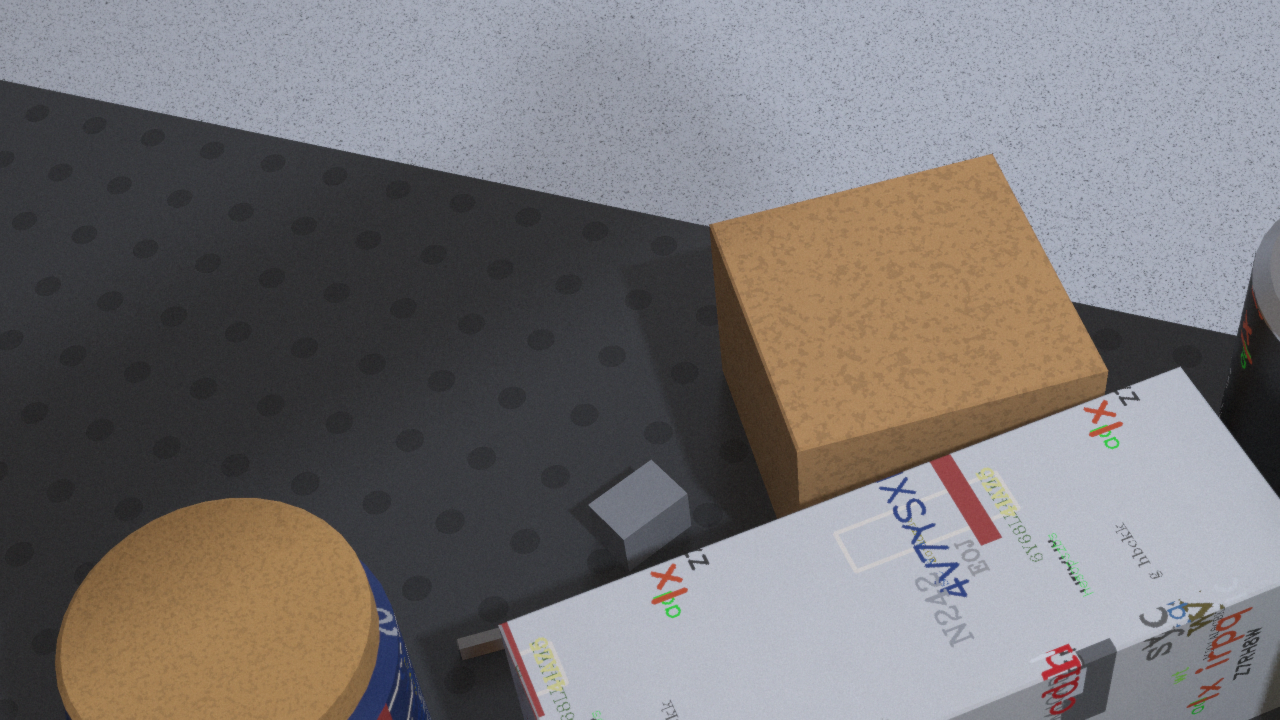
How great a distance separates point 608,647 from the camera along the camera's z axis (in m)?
0.514

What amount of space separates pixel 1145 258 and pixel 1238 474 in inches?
43.15

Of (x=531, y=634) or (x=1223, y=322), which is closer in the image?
(x=531, y=634)

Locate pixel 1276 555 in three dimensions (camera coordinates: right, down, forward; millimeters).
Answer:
(166, 51, 514)

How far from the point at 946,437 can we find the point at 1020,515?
4.3 centimetres

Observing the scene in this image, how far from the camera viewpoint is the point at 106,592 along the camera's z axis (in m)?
0.501

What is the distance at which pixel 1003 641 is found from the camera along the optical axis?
0.505 meters

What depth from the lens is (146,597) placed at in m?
0.499

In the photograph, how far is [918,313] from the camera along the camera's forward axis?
0.578 meters

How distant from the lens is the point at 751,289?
1.935ft

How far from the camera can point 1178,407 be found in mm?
547

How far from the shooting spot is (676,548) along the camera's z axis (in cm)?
62.2

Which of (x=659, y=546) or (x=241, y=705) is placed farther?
(x=659, y=546)

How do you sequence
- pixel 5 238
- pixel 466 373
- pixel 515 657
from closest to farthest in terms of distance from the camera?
pixel 515 657, pixel 466 373, pixel 5 238

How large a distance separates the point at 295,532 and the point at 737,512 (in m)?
0.171

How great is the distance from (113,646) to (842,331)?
0.224 m

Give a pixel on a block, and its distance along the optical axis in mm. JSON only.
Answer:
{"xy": [640, 515], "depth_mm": 610}

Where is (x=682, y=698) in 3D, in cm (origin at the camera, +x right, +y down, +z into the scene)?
(1.1, 8.7, 50.3)
